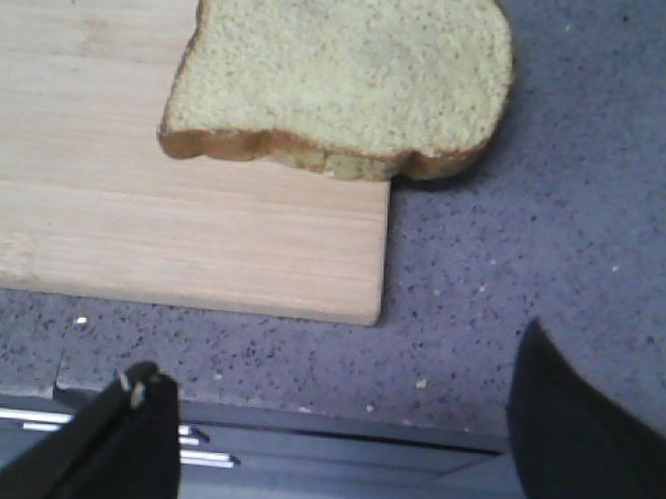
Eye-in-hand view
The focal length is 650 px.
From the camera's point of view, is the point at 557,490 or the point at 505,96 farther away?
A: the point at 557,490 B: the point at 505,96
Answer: B
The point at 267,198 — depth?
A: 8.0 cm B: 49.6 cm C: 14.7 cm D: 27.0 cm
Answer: D
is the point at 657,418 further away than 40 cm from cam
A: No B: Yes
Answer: A
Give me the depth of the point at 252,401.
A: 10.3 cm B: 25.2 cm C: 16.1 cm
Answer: B
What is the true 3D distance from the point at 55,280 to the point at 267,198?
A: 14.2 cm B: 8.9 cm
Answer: B
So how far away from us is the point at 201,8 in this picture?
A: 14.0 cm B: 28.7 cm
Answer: B
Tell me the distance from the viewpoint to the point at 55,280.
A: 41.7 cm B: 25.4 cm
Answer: B
